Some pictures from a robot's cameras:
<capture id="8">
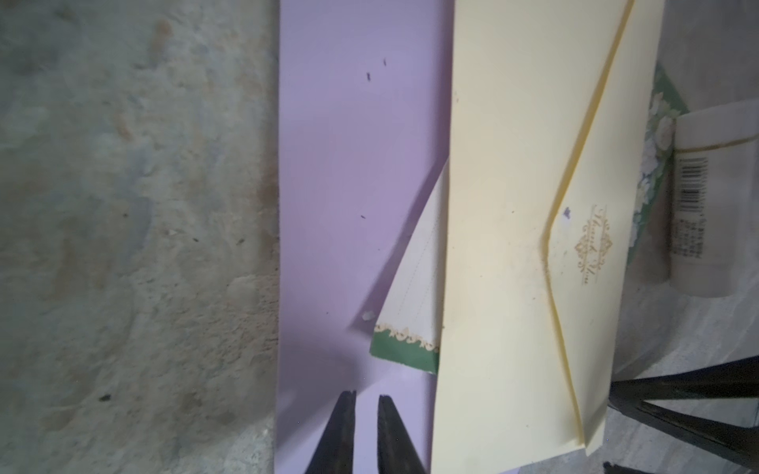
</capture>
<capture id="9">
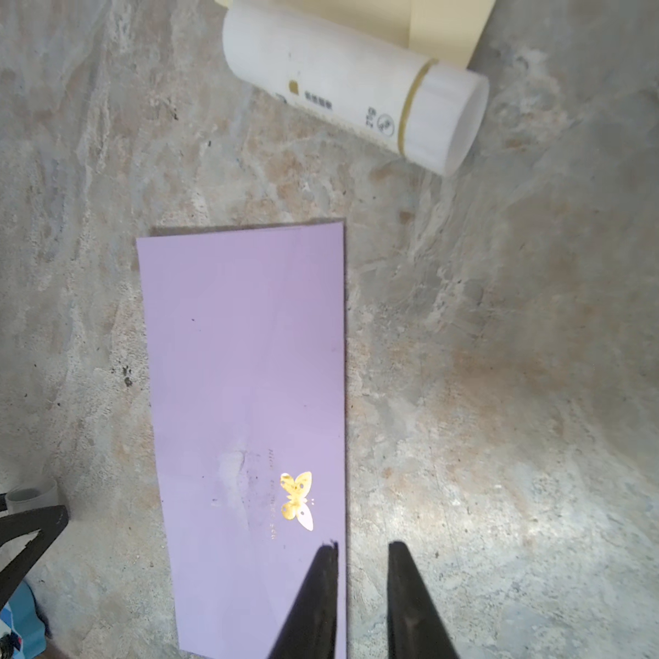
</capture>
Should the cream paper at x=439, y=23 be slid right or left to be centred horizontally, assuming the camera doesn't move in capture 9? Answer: Left.
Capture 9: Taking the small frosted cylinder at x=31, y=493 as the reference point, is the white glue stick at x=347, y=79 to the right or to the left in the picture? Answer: Right.
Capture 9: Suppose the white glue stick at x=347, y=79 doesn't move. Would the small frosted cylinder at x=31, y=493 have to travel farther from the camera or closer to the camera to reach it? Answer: Closer.
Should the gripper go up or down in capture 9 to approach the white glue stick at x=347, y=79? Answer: Up.
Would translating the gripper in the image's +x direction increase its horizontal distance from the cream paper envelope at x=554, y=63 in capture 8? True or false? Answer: False.
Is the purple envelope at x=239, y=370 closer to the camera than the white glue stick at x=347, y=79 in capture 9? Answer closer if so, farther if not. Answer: Farther.
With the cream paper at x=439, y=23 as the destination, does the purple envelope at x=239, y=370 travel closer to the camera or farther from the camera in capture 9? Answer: Closer.
